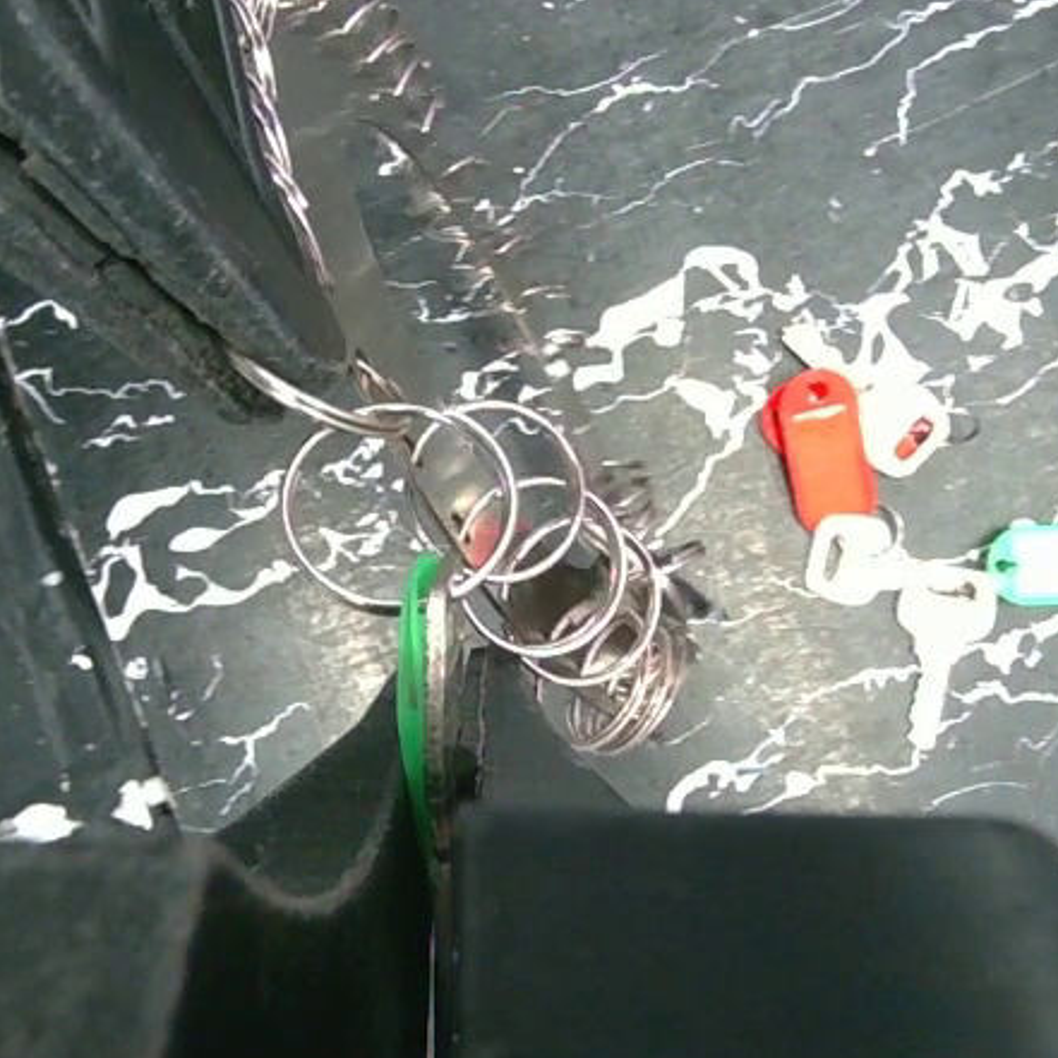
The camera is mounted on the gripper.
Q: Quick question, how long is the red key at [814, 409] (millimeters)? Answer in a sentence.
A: From one end to the other, the red key at [814, 409] is roughly 40mm.
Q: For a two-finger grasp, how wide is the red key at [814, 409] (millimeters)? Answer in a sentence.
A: Edge to edge, the red key at [814, 409] spans 22mm.
